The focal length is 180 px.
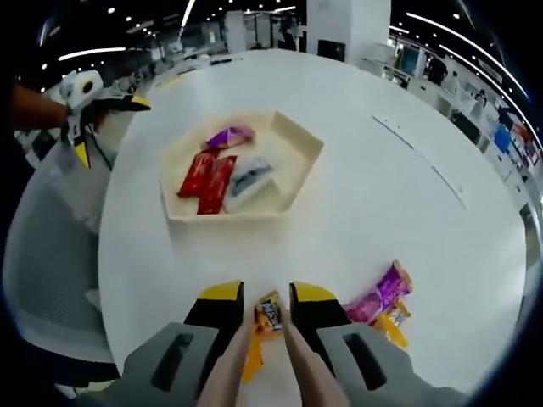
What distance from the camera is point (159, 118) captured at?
0.387 metres

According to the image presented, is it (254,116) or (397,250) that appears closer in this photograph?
(397,250)

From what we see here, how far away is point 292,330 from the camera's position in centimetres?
7.1

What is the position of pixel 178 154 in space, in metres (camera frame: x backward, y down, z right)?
(-0.237, -0.075, -0.134)

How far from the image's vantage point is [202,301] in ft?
0.252

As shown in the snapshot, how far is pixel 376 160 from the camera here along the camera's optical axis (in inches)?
9.50

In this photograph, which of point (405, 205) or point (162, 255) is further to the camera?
point (405, 205)

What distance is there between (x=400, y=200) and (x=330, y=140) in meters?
0.147

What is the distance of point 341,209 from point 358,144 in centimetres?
14.7

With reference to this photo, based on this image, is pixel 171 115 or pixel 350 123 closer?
pixel 350 123

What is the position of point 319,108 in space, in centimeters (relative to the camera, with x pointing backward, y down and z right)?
(-34.7, -21.5, 11.2)

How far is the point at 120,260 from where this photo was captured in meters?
0.163

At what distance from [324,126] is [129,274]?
1.241 ft

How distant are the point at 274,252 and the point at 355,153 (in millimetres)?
200

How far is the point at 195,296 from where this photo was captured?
0.145 m

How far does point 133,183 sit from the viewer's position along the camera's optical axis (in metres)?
0.240

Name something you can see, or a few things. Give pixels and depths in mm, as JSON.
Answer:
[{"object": "white table", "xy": [382, 203], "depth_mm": 195}, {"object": "beige hexagonal tray", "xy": [299, 157], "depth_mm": 235}, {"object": "orange snack packet", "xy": [268, 314], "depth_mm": 114}]

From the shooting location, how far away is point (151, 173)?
250 millimetres
